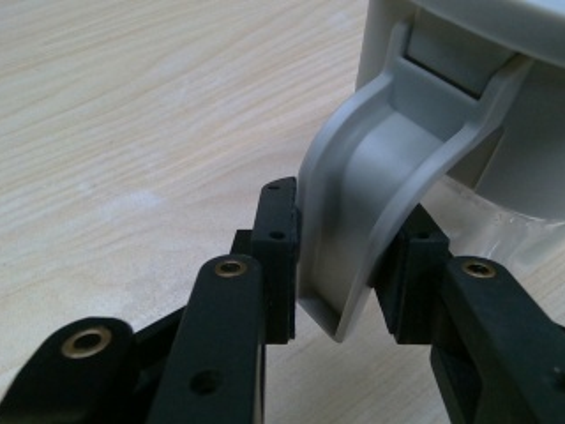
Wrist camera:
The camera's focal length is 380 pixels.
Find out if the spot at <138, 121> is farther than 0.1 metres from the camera yes
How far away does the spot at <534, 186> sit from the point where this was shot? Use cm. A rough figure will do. about 7 centimetres
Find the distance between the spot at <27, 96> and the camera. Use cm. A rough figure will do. about 22 centimetres
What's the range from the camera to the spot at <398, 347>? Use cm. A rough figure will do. about 13 centimetres
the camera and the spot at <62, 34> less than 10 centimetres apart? no
